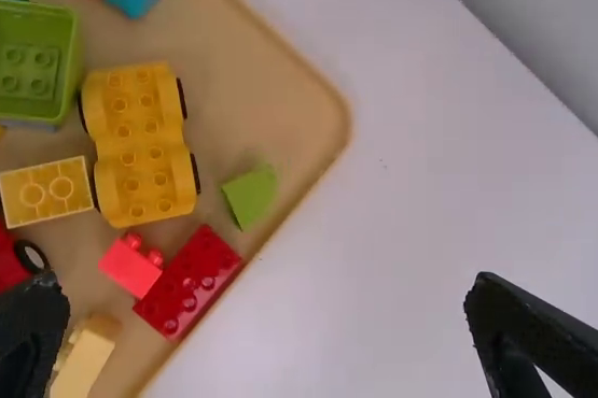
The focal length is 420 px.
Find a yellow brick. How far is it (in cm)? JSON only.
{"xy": [45, 193], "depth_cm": 24.2}
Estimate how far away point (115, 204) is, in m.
0.242
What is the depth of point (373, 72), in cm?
31.5
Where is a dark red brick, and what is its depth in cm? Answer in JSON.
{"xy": [189, 282], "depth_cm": 25.3}
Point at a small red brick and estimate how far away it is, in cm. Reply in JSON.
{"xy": [133, 264], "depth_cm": 23.7}
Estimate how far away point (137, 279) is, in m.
0.237
